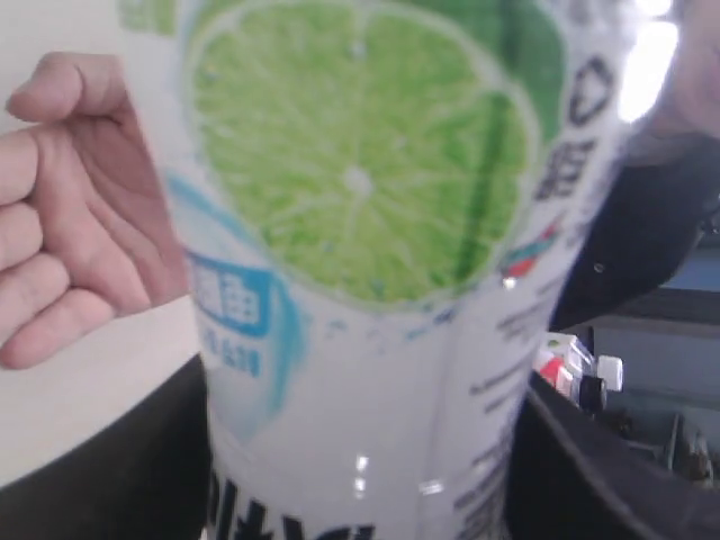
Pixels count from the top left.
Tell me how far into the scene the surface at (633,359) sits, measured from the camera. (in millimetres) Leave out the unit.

2878

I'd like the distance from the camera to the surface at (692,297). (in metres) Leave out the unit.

2.298

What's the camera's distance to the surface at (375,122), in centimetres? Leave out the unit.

5.6

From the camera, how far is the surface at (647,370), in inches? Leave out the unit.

113.5

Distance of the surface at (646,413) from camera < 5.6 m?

yep

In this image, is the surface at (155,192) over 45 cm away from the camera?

nope

